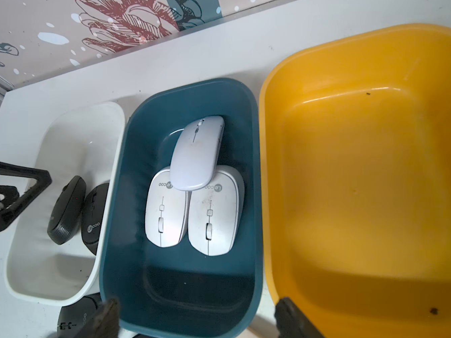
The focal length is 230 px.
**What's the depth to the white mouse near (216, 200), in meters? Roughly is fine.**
0.25 meters.

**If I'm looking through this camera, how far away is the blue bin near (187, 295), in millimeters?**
254 millimeters.

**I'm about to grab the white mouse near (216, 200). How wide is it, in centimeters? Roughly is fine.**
6 centimeters.

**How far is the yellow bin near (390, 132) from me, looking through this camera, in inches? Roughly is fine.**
9 inches.

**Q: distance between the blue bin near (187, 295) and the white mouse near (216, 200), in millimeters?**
106 millimeters.

